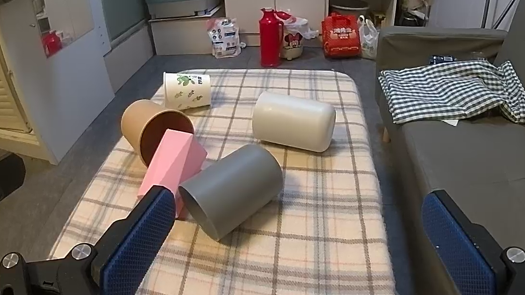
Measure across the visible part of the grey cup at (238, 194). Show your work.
Physical span ≈ 6.7 cm
Endpoints: (215, 162), (253, 214)
Span in the image = √((253 - 215)² + (214 - 162)²) = 64 px
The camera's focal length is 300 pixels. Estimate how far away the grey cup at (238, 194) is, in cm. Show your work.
Depth = focal length × physical span / span in the image = 300 × 6.7 / 64 = 31.4 cm
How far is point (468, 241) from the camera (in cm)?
7.1
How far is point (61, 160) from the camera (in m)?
1.046
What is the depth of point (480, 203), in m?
0.549
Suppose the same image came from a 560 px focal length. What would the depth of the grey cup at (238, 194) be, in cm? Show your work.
Depth = focal length × physical span / span in the image = 560 × 6.7 / 64 = 58.6 cm
